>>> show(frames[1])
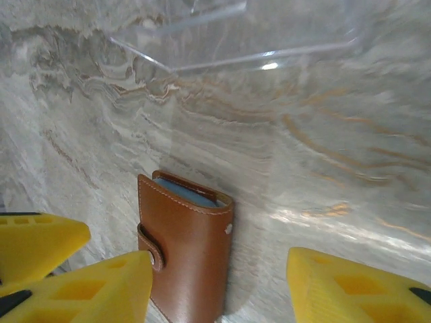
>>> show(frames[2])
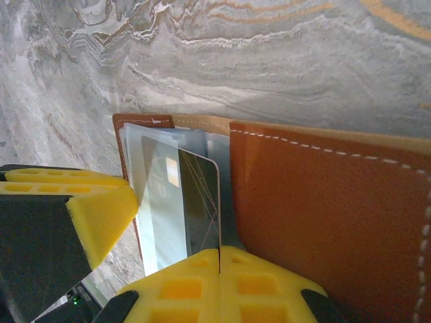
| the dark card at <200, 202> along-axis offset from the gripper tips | 0.8 cm |
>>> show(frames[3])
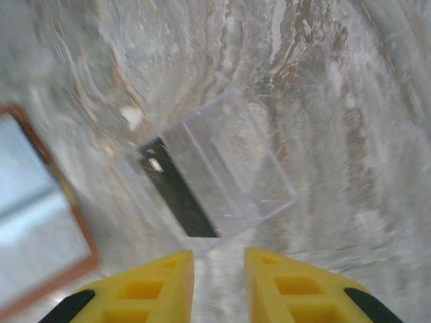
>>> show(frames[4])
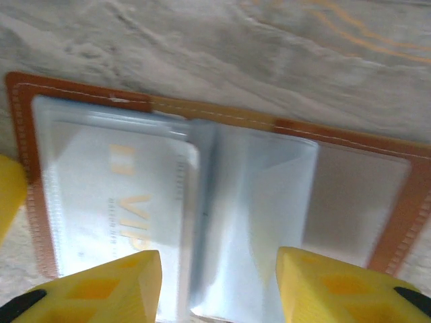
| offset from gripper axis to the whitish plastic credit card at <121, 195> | 3.8 cm left, 1.7 cm up |
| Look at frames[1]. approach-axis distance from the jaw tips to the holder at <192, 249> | 5.1 cm |
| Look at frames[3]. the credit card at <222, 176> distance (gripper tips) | 16.9 cm |
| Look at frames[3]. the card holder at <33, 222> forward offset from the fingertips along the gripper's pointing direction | 10.2 cm |
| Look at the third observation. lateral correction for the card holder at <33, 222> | left |
